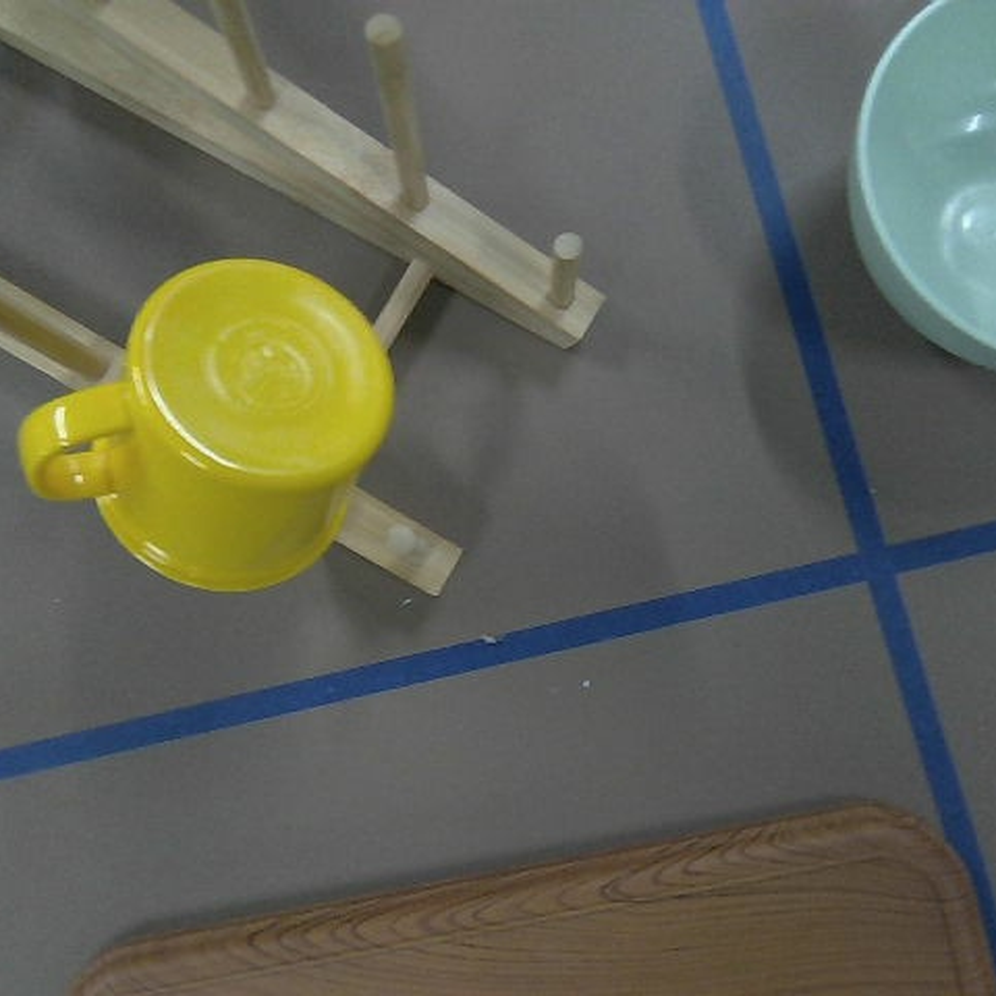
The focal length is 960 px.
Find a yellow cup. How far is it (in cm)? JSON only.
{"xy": [218, 457], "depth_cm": 22.5}
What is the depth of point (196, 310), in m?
0.235
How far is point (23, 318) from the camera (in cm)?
29.1
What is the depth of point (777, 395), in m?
0.339
